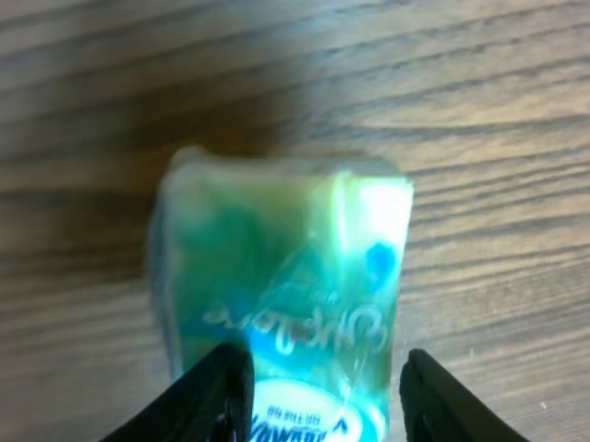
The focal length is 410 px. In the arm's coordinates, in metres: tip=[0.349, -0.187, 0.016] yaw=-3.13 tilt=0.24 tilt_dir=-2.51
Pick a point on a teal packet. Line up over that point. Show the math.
Teal packet: pixel (277, 237)
Where the gripper would land: (318, 367)
Gap right in the picture ~ -0.010 m
Gap up in the picture ~ 0.034 m
Picture right, in the arm's axes = (cos(yaw), sin(yaw)) = (cos(-3.13), sin(-3.13)) = (-1.000, -0.012)
Picture up, in the arm's axes = (-sin(yaw), cos(yaw)) = (0.012, -1.000)
Move = gap right * picture right + gap up * picture up = -0.010 * (-1.000, -0.012) + 0.034 * (0.012, -1.000) = (0.010, -0.034) m
New position = tip + move = (0.349, -0.187) + (0.010, -0.034) = (0.359, -0.221) m
Distance to move = sqrt(0.010**2 + (-0.034)**2) = 0.035 m
Lined up already (within 0.02 m)? 0.035 >= 0.02, so no
